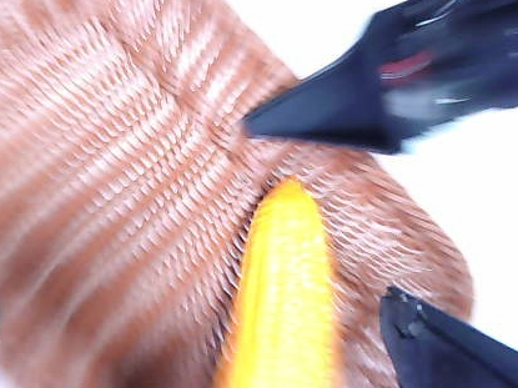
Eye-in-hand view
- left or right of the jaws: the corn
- For the corn, it's right.
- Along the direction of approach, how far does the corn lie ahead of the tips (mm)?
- Approx. 101 millimetres.
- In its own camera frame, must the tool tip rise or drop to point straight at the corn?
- Down.
